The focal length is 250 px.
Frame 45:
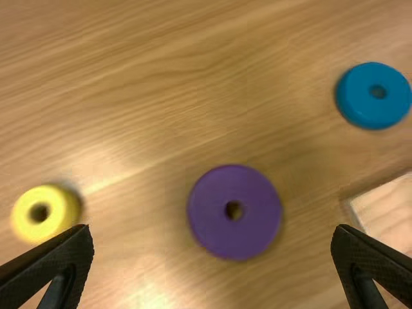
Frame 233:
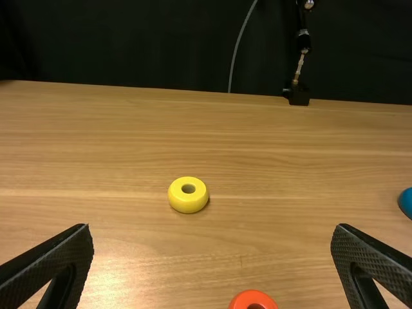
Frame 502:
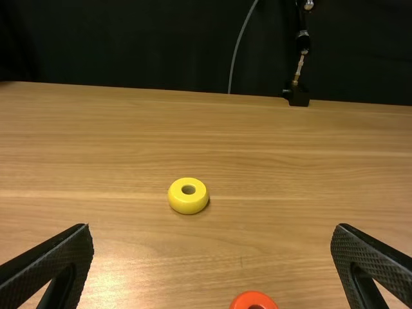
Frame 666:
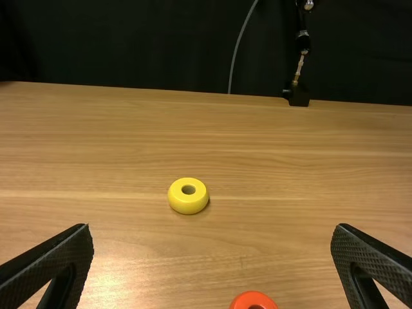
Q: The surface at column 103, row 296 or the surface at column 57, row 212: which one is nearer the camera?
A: surface at column 103, row 296
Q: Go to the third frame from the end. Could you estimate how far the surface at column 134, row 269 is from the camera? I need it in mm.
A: 229
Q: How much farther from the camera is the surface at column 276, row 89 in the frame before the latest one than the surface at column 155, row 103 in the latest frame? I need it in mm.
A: 155
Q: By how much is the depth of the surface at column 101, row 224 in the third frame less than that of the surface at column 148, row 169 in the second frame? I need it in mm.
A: 83
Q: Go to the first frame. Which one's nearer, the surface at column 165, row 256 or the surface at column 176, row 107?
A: surface at column 165, row 256
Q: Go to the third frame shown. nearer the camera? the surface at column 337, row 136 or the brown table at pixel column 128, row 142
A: brown table at pixel column 128, row 142
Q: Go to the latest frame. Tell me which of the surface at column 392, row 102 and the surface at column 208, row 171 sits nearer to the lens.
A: surface at column 208, row 171
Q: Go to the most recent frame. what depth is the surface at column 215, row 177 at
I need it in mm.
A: 351
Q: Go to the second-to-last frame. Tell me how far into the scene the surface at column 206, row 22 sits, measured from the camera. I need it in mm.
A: 591
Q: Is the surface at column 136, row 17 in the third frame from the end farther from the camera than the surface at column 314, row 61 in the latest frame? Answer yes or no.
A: No
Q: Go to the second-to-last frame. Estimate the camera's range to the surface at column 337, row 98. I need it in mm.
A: 738
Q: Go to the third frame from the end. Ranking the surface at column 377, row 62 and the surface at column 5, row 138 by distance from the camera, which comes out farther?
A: surface at column 377, row 62
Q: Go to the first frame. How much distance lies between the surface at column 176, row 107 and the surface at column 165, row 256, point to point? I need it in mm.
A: 133
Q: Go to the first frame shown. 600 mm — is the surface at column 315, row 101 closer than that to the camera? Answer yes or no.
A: Yes
